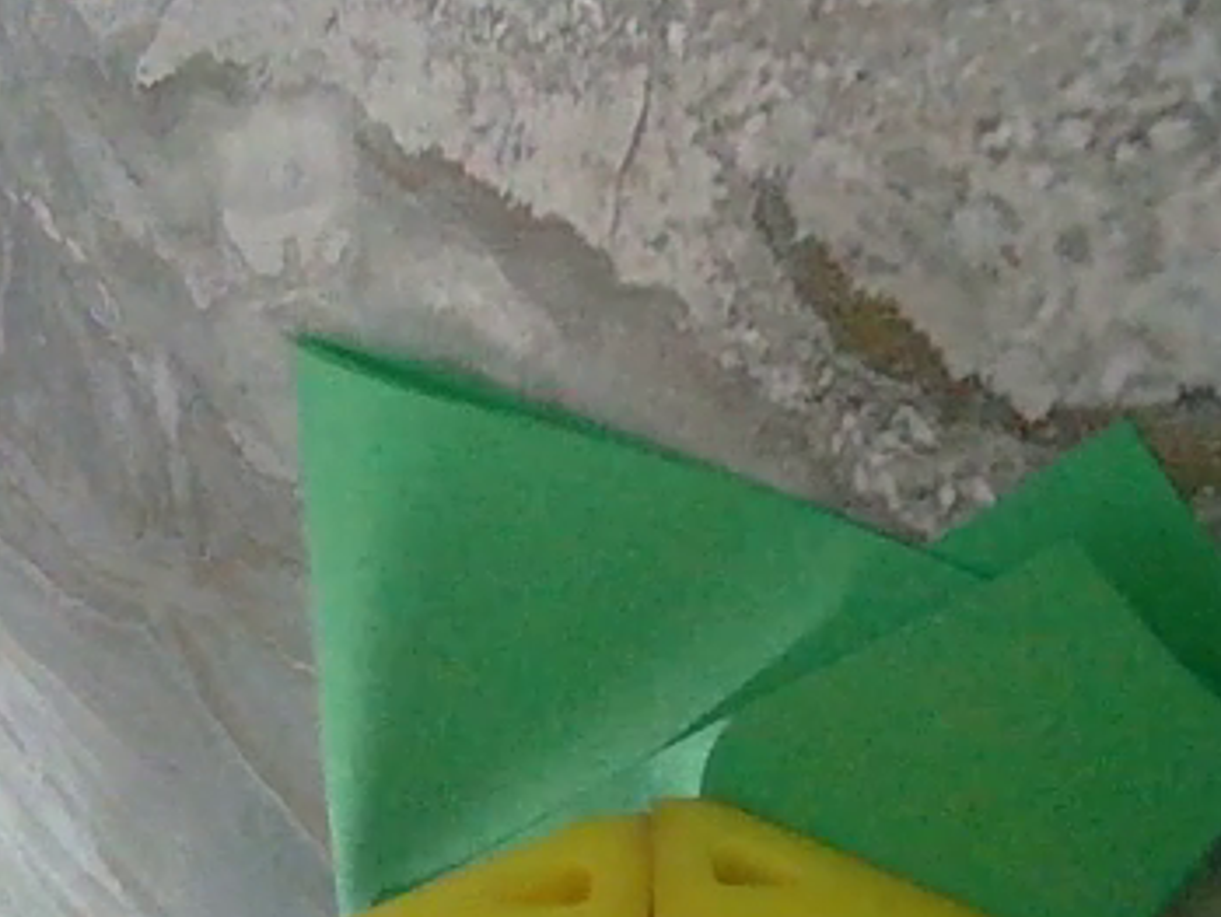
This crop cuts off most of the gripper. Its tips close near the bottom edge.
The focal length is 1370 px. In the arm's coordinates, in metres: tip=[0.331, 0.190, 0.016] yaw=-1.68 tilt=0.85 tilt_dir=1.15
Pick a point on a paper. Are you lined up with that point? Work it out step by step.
Paper: at (561, 610)
Where the gripper would land if it went straight down: (685, 861)
Gap right in the picture ~ -0.010 m
Gap up in the picture ~ 0.017 m
Picture right, in the arm's axes = (cos(yaw), sin(yaw)) = (cos(-1.68), sin(-1.68)) = (-0.109, -0.994)
Picture up, in the arm's axes = (-sin(yaw), cos(yaw)) = (0.994, -0.109)
Move = gap right * picture right + gap up * picture up = -0.010 * (-0.109, -0.994) + 0.017 * (0.994, -0.109) = (0.018, 0.008) m
Goal = tip + move = (0.331, 0.190) + (0.018, 0.008) = (0.349, 0.198) m
Distance to move = sqrt(0.018**2 + 0.008**2) = 0.01970 m
Lined up (within 0.02 m)? 0.01970 < 0.02, so yes
